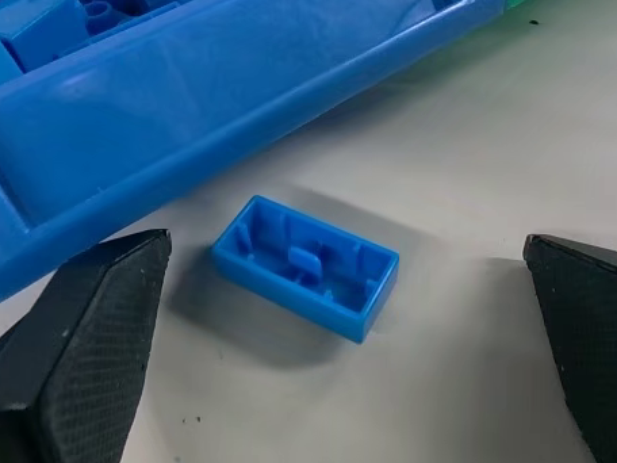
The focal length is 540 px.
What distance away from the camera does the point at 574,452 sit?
8.3 cm

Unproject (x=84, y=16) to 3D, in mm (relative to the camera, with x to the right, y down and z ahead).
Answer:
(-54, -52, 126)

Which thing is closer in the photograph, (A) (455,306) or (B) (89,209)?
(B) (89,209)

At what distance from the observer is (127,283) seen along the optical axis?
0.253 ft

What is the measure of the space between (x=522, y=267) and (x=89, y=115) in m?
0.082

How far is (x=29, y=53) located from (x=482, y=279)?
105mm

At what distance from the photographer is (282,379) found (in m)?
0.095

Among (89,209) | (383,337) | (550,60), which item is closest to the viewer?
(89,209)

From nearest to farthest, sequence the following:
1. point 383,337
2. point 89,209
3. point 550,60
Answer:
point 89,209
point 383,337
point 550,60

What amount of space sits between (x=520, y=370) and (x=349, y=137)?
0.063 metres

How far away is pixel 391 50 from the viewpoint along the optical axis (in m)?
0.094

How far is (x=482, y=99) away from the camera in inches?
4.99

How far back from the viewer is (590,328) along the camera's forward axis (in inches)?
3.03

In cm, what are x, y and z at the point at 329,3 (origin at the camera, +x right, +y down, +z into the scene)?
(0.3, -3.8, 8.7)

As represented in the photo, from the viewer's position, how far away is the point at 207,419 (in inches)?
3.65

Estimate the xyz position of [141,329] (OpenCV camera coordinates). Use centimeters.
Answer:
(-2.6, 1.5, 8.3)

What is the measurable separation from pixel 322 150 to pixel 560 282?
61 millimetres

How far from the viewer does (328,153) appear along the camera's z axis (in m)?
0.124

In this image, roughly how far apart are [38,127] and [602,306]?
0.083m

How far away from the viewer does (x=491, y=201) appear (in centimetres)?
11.2

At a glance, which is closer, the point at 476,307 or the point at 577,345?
the point at 577,345

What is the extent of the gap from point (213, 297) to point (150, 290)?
0.071 feet
